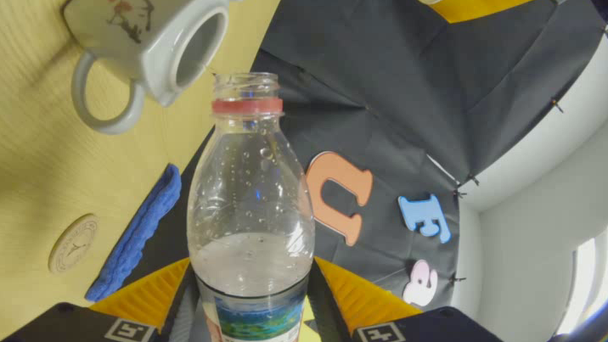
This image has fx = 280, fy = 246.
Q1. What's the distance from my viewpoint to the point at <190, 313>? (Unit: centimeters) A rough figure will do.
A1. Roughly 10 cm.

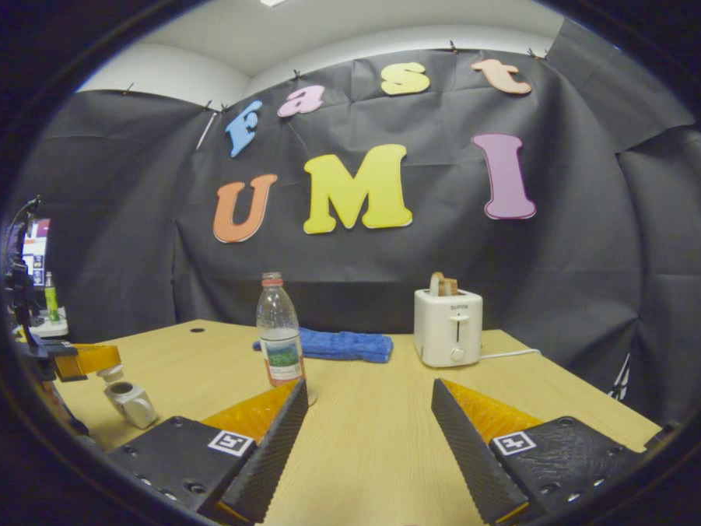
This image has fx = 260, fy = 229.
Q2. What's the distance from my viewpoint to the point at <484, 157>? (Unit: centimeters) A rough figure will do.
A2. Roughly 59 cm.

